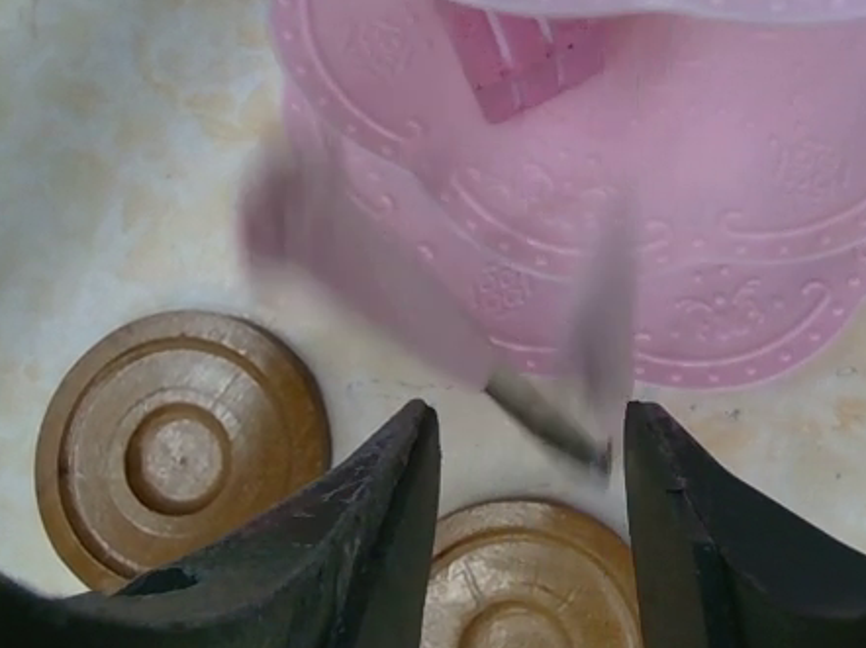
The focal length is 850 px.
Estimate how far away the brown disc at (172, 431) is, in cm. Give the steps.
Real size ≈ 11.0 cm
Edge pixels: (37, 499), (304, 366)
Apparent size = √((304 - 37)² + (499 - 366)²) = 298 px
Depth = focal length × real size / apparent size = 850 × 11.0 / 298 = 31.4 cm
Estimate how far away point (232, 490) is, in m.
0.306
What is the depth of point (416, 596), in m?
0.118
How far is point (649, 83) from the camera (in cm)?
20.9
